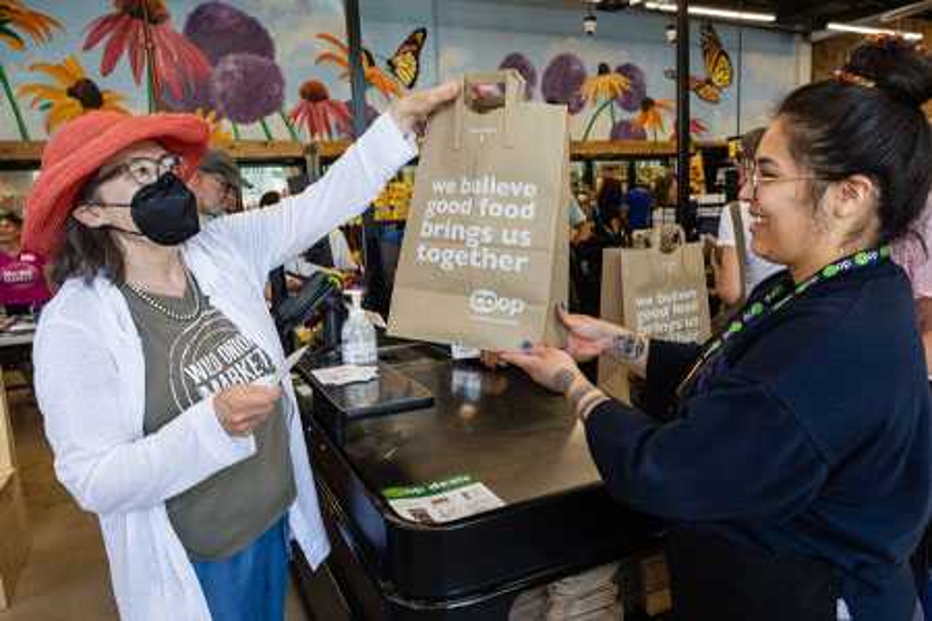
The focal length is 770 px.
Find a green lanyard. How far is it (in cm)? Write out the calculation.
Location: (783, 299)
Opposite edges: (678, 390), (889, 247)
Size in the image = √((889 - 678)² + (390 - 247)²) = 255 px
True size ≈ 37.6 cm
Depth = focal length × true size / size in the image = 770 × 37.6 / 255 = 113.5 cm
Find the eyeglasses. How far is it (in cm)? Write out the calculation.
Location: (146, 168)
Opposite edges: (96, 181), (183, 162)
Size in the image = √((183 - 96)² + (181 - 162)²) = 89 px
True size ≈ 14.8 cm
Depth = focal length × true size / size in the image = 770 × 14.8 / 89 = 128.0 cm
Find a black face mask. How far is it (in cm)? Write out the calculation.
Location: (166, 212)
Opposite edges: (152, 185), (183, 241)
Size in the image = √((183 - 152)² + (241 - 185)²) = 64 px
True size ≈ 10.4 cm
Depth = focal length × true size / size in the image = 770 × 10.4 / 64 = 125.1 cm
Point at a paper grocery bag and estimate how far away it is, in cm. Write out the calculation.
Location: (487, 224)
Opposite edges: (467, 346), (512, 71)
Size in the image = √((512 - 467)² + (346 - 71)²) = 279 px
True size ≈ 45.3 cm
Depth = focal length × true size / size in the image = 770 × 45.3 / 279 = 125.0 cm
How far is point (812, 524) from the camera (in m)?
1.02
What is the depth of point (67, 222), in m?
1.25
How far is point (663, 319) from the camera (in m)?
1.73
